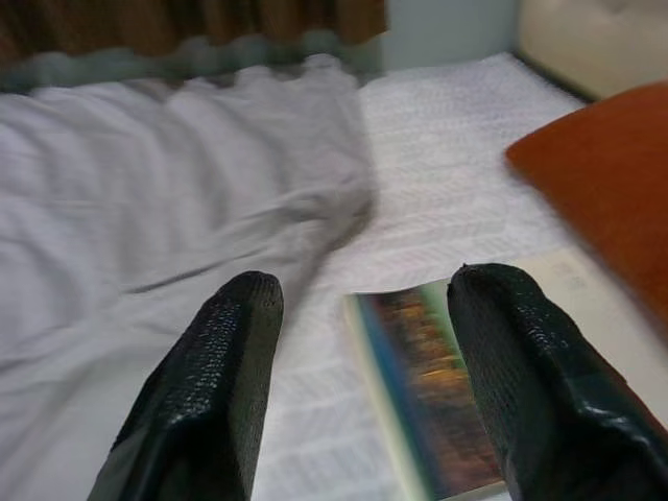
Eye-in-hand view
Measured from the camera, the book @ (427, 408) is thirty-six centimetres away.
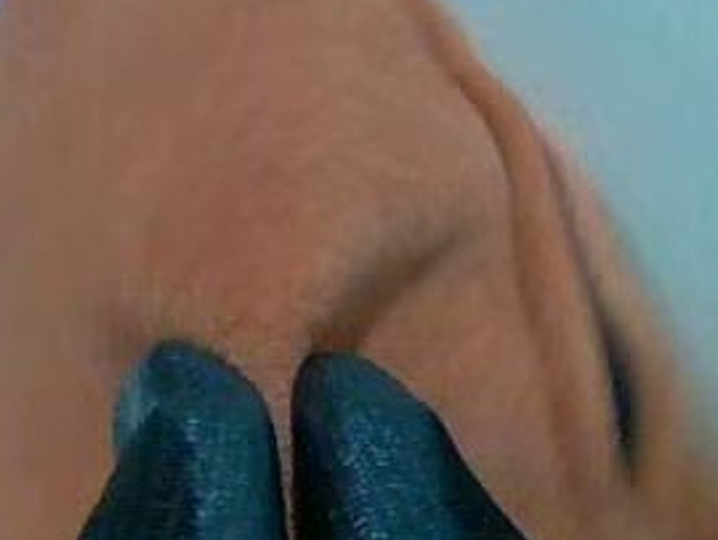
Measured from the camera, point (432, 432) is eight centimetres away.
